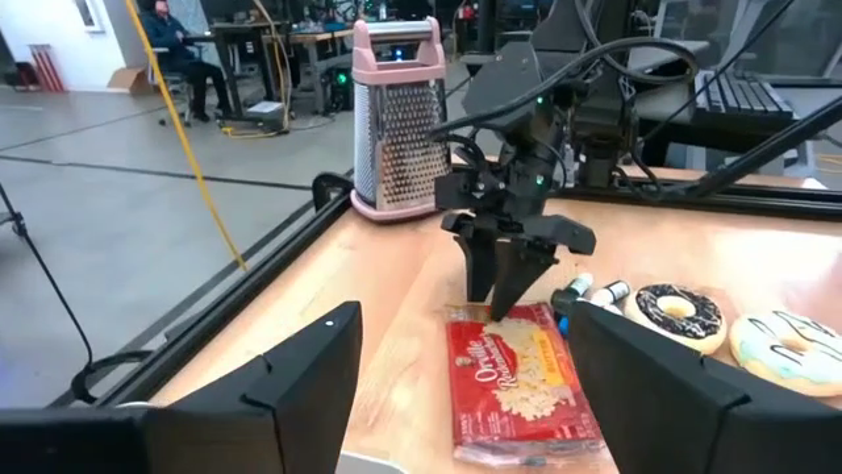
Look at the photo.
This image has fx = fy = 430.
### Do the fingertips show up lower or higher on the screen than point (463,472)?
Higher

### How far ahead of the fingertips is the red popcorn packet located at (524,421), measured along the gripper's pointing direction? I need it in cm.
13.6 cm

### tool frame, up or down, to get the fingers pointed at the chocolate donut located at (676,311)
Down

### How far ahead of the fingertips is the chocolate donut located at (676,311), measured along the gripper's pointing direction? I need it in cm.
24.2 cm

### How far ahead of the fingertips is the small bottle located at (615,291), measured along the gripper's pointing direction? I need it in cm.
28.9 cm

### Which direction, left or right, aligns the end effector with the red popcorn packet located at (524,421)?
Right

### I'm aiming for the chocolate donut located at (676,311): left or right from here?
Right

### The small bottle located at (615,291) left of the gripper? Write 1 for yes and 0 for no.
0

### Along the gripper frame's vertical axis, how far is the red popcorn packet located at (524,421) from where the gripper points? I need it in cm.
Down: 16.1 cm

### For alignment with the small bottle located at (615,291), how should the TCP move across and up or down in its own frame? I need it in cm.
Right: 18.0 cm and down: 13.8 cm

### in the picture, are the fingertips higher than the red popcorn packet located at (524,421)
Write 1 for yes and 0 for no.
1

